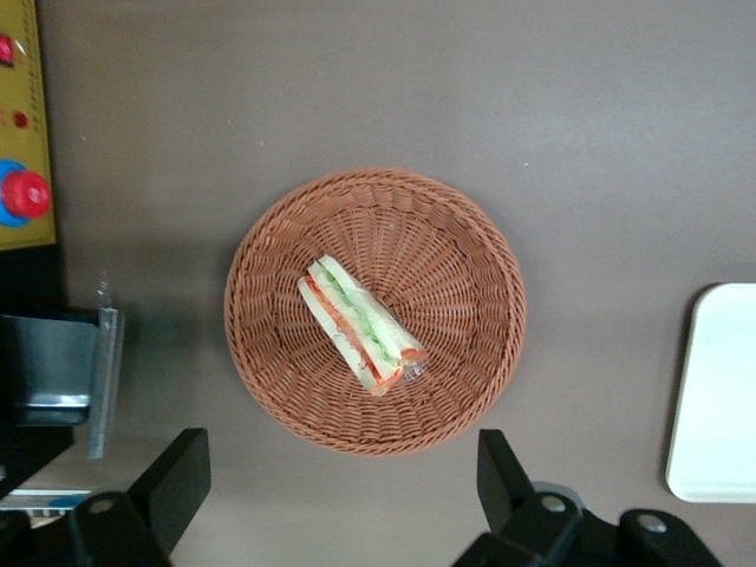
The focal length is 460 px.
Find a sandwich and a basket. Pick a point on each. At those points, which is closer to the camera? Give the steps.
Sandwich: pixel (379, 349), depth ≈ 38.7 cm
Basket: pixel (405, 233), depth ≈ 46.5 cm
Comparison: 38.7 < 46.5
Closer to the camera: sandwich
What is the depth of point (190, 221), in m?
0.481
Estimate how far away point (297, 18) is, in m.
0.434
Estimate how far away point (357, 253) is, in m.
0.470
